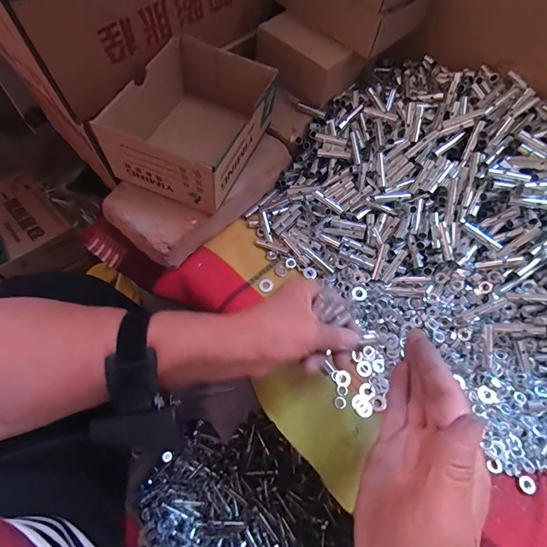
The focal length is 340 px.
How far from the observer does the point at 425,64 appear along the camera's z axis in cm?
50.6

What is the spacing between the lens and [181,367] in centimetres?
26.9

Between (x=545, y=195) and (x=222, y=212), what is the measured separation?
0.35 m

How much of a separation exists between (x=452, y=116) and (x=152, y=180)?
14.44 inches

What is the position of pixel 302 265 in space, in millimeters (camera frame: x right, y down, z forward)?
(37, -10, 432)

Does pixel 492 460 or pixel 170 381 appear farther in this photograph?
pixel 492 460

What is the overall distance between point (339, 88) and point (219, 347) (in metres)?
0.41

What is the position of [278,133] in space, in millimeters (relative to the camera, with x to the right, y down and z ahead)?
(7, -192, 469)

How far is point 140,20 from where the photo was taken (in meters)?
0.39

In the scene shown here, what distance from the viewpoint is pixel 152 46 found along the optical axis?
0.42m

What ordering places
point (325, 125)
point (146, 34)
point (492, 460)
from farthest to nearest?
point (325, 125) → point (146, 34) → point (492, 460)

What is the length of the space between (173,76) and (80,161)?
634 mm

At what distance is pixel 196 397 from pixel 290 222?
274 millimetres

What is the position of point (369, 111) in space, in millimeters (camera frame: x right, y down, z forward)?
(122, -206, 435)

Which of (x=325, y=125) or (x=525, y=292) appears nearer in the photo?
(x=525, y=292)

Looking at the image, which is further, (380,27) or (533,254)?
(380,27)

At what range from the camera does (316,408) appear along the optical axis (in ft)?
1.17

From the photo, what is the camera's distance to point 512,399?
1.136ft

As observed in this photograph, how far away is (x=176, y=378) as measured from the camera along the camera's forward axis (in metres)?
0.28

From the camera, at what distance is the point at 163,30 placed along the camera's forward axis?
407mm

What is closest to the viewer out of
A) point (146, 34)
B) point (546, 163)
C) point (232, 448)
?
point (546, 163)

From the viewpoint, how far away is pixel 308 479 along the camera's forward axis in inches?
22.72

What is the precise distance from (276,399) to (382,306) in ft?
0.52
